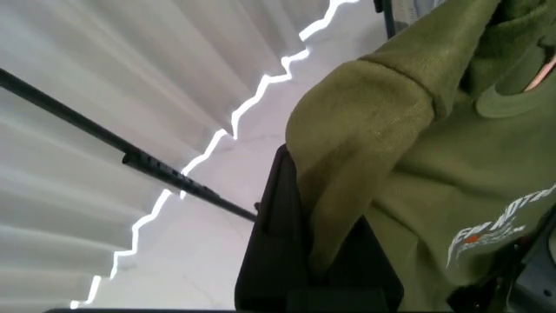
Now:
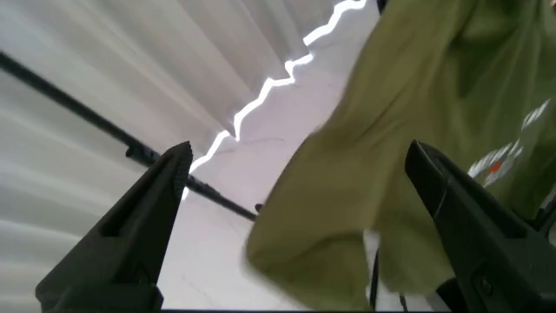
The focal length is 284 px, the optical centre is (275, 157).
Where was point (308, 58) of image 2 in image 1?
[305, 54]
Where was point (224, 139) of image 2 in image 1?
[222, 138]
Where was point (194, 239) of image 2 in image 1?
[194, 239]
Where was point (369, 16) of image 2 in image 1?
[365, 10]
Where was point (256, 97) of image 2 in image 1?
[253, 95]
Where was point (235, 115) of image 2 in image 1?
[233, 113]
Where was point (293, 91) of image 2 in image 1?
[289, 87]
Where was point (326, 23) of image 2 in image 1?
[321, 17]
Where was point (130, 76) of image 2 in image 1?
[125, 77]
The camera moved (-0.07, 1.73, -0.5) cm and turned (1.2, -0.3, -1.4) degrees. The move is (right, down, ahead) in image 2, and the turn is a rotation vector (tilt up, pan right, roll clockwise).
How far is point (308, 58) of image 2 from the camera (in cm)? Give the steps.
In image 1: (305, 54)
Lens distortion: small
Corrected for the turn = (305, 54) rotated by (-1.2, 0.3, 1.4) degrees = (309, 61)
Shift in y = 61 − 58 = 3 px, too small to triangulate
Depth by eye ≈ 150.8 cm
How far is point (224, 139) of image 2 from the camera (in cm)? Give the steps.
In image 1: (222, 138)
Lens distortion: small
Corrected for the turn = (222, 138) rotated by (-1.2, 0.3, 1.4) degrees = (224, 143)
Shift in y = 143 − 139 = 4 px, too small to triangulate
Depth by eye ≈ 149.6 cm
